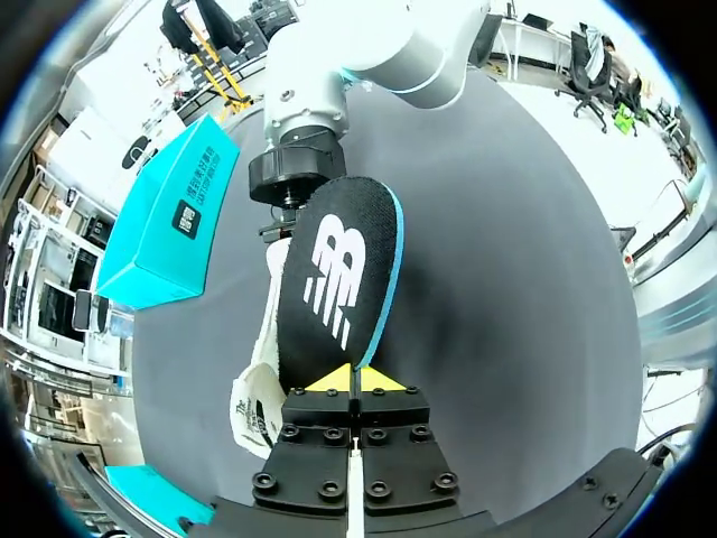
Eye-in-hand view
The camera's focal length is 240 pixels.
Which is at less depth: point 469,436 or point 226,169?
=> Point 469,436.
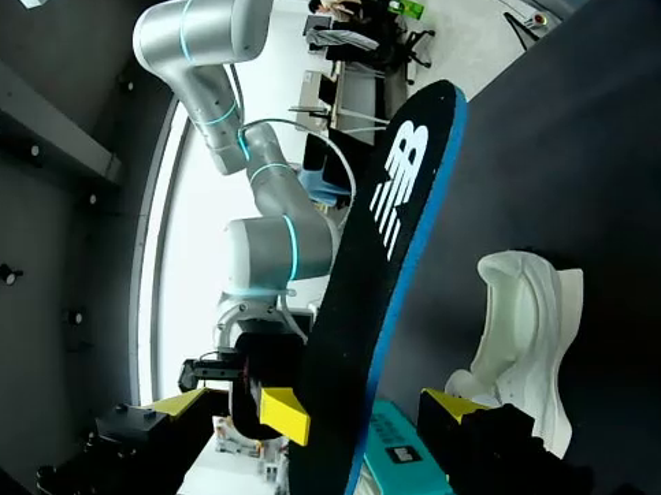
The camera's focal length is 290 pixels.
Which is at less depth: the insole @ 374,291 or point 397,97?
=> The insole @ 374,291.
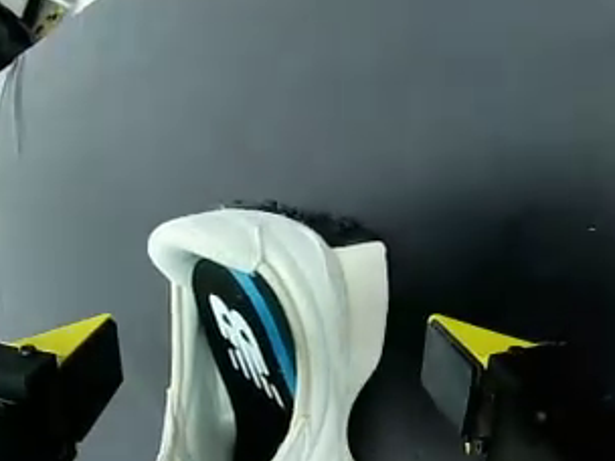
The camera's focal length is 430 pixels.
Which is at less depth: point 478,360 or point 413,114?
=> Point 478,360.
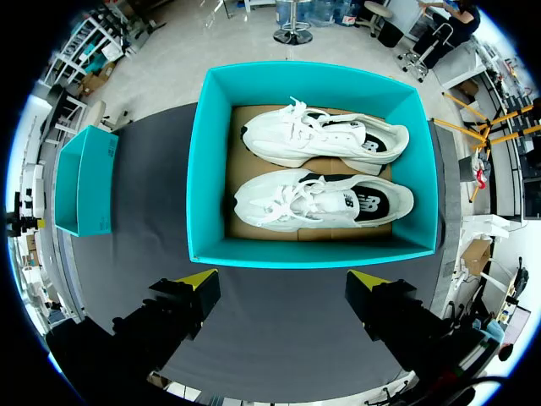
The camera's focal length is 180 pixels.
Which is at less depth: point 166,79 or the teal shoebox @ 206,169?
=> The teal shoebox @ 206,169.
